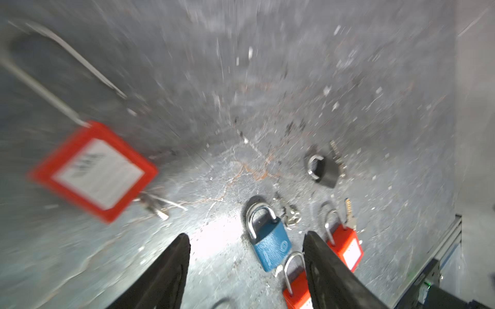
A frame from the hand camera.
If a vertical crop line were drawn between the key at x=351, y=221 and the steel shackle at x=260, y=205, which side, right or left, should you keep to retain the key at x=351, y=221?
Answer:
right
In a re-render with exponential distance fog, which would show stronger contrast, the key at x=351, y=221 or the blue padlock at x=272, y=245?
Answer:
the blue padlock
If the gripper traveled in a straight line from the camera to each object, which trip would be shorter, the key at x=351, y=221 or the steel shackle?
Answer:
the steel shackle
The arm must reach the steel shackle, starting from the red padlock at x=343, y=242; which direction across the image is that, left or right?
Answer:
left
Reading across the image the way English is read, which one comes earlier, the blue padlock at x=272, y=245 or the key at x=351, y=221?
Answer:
the blue padlock
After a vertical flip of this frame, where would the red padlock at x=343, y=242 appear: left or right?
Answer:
right
